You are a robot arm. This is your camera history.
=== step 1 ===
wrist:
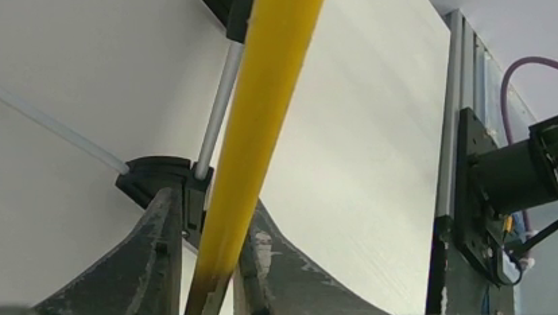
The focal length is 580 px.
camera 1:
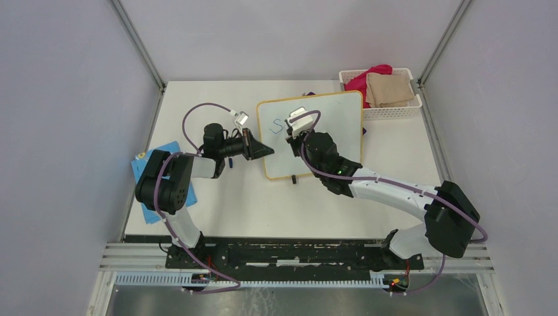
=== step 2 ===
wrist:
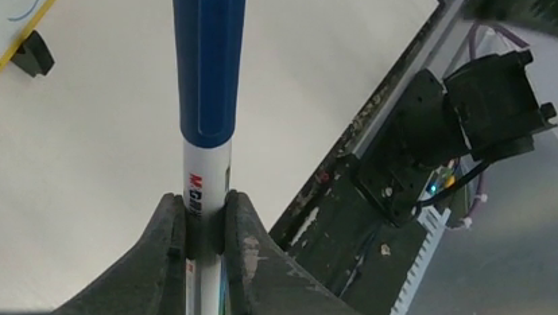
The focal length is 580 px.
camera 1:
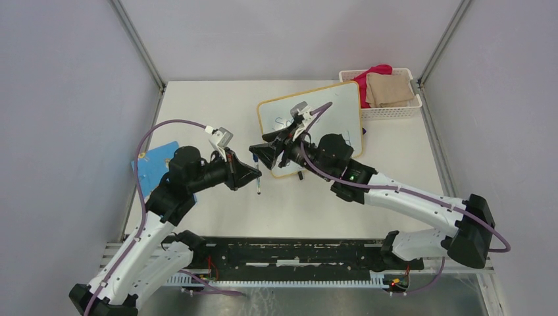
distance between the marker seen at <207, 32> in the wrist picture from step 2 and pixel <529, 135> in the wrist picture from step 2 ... 46 cm
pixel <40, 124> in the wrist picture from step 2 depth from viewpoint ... 38 cm
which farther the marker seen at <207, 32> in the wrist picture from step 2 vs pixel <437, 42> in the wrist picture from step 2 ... Pixel <437, 42> in the wrist picture from step 2
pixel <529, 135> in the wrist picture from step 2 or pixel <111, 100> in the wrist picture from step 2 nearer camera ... Pixel <111, 100> in the wrist picture from step 2
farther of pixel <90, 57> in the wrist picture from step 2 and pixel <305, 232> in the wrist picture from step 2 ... Pixel <305, 232> in the wrist picture from step 2
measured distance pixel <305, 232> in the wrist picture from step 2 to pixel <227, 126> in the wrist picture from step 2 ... 39 cm
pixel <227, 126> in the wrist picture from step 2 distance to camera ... 11 cm
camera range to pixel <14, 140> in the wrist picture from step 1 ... 23 cm
